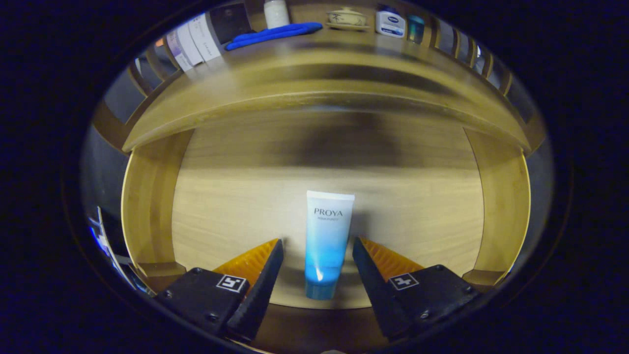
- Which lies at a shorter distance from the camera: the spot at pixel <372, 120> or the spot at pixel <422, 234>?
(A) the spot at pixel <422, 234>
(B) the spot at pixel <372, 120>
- (A)
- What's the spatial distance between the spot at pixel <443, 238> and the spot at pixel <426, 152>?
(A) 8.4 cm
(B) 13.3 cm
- (B)
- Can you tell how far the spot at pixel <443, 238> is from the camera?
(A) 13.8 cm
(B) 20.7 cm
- (A)
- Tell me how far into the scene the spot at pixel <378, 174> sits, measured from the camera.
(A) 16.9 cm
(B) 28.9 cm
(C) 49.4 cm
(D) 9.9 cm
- (A)
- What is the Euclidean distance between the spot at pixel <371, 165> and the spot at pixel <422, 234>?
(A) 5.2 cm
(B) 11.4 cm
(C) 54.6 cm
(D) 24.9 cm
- (B)
